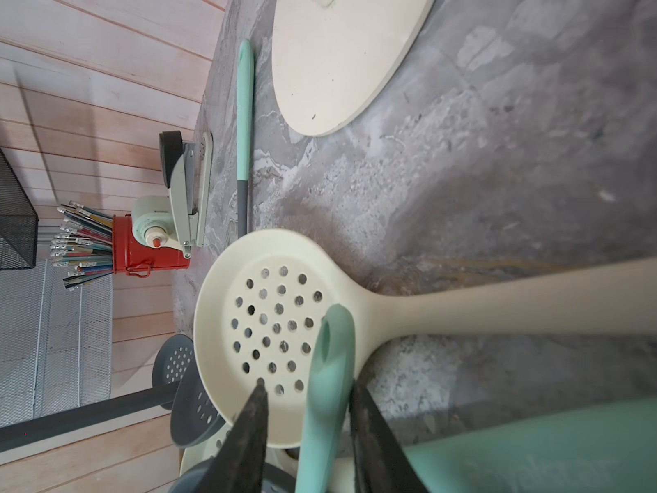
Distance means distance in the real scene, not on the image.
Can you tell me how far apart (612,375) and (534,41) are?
0.260ft

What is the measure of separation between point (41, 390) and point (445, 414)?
2.648ft

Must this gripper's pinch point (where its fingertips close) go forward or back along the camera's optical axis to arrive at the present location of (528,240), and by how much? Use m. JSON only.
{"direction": "back", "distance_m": 0.017}

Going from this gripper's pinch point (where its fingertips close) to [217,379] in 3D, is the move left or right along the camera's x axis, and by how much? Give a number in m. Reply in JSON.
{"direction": "left", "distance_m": 0.058}

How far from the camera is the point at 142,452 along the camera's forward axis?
64.5 centimetres

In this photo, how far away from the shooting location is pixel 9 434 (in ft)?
0.76

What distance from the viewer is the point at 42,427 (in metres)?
0.24

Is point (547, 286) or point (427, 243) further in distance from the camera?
point (427, 243)

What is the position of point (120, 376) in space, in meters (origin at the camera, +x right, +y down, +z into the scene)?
(-0.514, 0.299, 0.650)

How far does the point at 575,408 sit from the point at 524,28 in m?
0.09

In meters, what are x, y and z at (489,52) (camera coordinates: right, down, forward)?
(0.048, -0.054, 0.085)

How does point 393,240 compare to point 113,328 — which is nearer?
point 393,240

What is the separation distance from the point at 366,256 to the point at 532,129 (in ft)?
0.24

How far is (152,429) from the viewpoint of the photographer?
66.6cm

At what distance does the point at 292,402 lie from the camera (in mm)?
140

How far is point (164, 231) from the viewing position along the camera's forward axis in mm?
384

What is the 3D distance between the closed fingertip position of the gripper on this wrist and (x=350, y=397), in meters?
0.01

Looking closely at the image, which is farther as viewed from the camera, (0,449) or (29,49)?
(29,49)

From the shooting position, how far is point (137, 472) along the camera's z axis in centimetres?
63.2

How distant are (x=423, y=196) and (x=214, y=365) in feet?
0.46

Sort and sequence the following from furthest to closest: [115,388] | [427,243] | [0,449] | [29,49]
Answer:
1. [115,388]
2. [29,49]
3. [0,449]
4. [427,243]

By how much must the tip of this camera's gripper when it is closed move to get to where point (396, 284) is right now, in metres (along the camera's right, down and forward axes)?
(0.033, -0.035, 0.020)

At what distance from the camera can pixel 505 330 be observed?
0.267 ft

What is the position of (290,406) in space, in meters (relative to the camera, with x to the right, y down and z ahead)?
(-0.019, 0.075, 0.139)

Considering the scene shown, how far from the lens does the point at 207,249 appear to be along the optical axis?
15.24 inches

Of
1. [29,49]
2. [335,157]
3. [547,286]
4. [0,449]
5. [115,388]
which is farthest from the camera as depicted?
[115,388]

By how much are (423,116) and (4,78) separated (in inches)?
21.69
